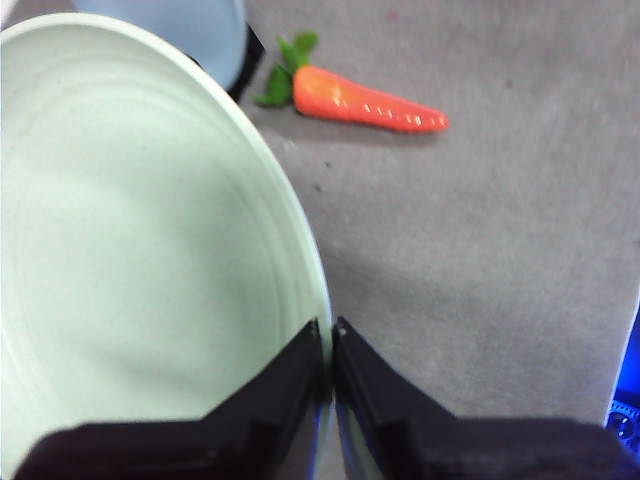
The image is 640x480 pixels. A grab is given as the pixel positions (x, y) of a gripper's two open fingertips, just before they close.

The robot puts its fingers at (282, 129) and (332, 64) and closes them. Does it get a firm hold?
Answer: Yes

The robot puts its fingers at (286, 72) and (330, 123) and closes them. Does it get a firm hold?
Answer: No

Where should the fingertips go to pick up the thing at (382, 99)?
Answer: [[322, 134], [355, 81]]

